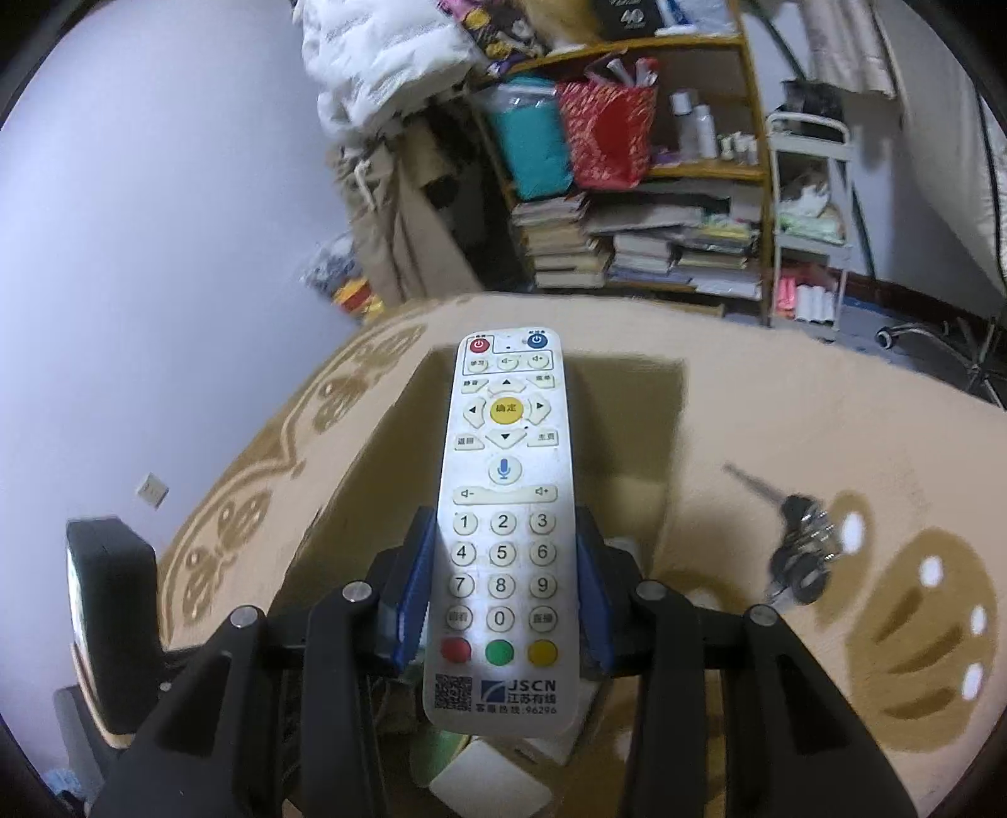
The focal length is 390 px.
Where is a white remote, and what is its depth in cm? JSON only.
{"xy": [501, 671], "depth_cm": 8.6}
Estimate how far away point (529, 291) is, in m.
1.157
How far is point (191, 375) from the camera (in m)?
0.865
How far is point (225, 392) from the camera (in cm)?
96.4
